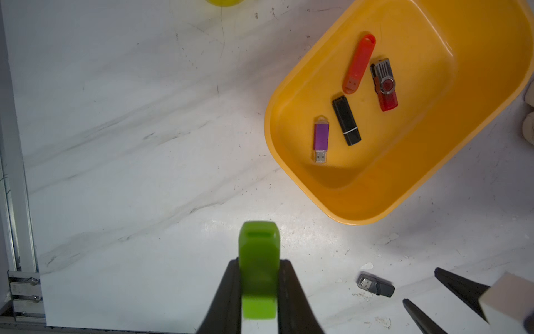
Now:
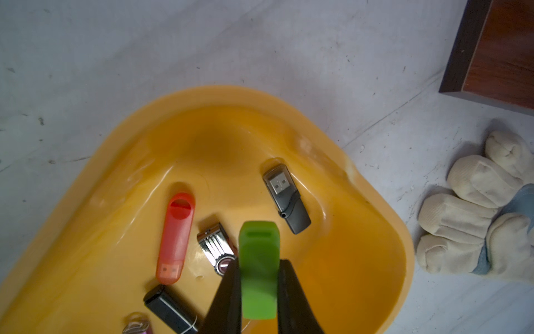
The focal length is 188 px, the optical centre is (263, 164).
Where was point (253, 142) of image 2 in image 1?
[412, 10]
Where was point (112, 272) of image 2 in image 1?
[319, 81]
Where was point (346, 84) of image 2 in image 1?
out of view
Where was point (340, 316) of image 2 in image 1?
[472, 110]
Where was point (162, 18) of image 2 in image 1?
out of view
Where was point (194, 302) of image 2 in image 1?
[355, 118]
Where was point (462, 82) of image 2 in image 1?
out of view
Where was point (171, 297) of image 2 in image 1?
[345, 107]
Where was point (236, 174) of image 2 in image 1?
[398, 30]
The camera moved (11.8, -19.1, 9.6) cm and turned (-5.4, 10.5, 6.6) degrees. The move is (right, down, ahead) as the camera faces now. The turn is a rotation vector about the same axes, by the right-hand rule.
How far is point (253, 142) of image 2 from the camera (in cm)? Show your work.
Same point in image 1: (412, 10)
Lens distortion: small, but non-square pixels can throw off triangulation
Depth ≈ 12.9 cm
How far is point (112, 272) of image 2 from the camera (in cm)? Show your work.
Same point in image 1: (319, 81)
Lens distortion: small, but non-square pixels can throw off triangulation
Depth ≈ 12.9 cm
